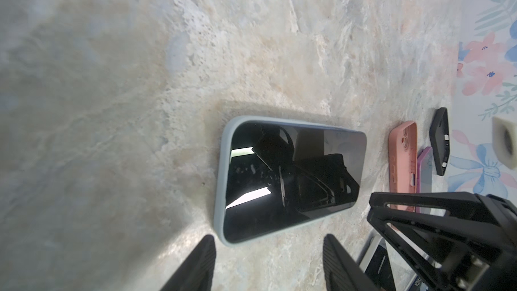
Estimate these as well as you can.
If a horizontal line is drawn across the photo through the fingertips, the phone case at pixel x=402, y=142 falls above it.
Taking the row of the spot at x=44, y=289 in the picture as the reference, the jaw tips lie above it.
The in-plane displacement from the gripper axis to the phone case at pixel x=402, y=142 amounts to 196mm right and 46mm down.
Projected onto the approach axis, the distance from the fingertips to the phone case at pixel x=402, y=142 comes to 178mm.
